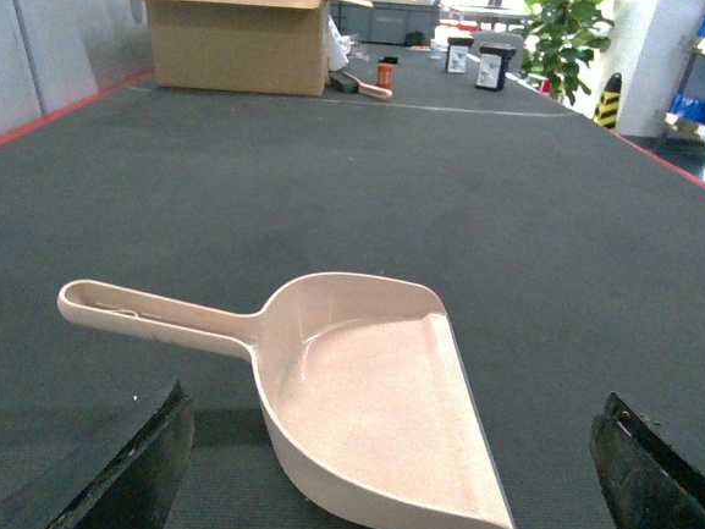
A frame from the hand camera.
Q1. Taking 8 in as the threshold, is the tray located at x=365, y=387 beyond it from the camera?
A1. Yep

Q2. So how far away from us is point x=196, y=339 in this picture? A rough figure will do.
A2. 13 in

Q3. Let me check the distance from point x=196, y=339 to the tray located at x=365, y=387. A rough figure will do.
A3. 5 in

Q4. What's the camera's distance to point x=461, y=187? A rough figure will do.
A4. 32 in

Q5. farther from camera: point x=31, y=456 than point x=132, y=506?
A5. Yep

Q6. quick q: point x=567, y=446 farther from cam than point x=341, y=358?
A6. Nope

